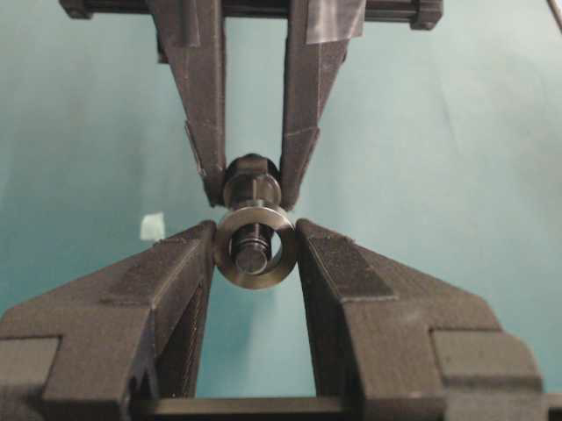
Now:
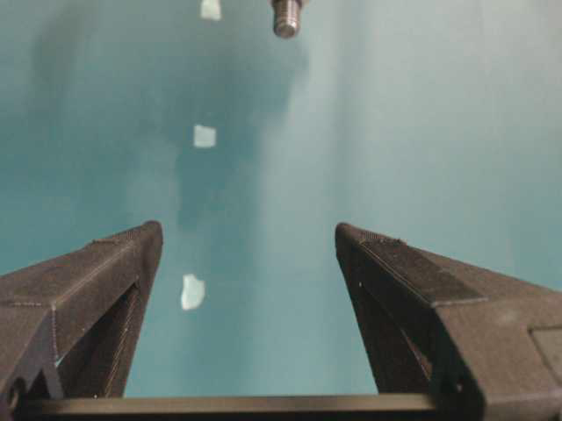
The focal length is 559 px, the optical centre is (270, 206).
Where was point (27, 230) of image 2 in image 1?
out of view
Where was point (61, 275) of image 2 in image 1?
on the gripper
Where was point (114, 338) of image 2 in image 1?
on the gripper
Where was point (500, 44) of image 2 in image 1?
[521, 255]
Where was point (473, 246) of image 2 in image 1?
out of view
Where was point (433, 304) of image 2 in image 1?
on the gripper
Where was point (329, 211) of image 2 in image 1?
out of view
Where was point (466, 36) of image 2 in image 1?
[479, 247]
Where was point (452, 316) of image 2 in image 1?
on the gripper
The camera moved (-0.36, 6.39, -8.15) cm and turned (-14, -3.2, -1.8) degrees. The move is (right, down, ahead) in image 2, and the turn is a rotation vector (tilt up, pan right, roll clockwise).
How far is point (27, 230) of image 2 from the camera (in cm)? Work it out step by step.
Match in image 1: out of view, so can't triangulate
Depth ≈ 26.6 cm
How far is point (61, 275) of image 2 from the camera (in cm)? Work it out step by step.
Match in image 1: it moves with the camera, so can't triangulate
Depth ≈ 9.3 cm
